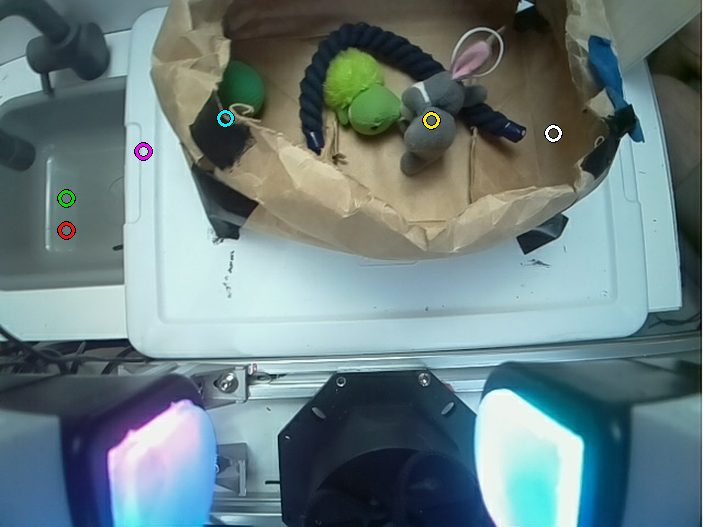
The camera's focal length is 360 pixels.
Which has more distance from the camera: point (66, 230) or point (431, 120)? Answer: point (66, 230)
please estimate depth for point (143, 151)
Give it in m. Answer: 0.289
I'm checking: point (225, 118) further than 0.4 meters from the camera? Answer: No
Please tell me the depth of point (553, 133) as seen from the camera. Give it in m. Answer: 0.268
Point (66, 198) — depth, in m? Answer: 0.314
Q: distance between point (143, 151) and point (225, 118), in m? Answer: 0.174
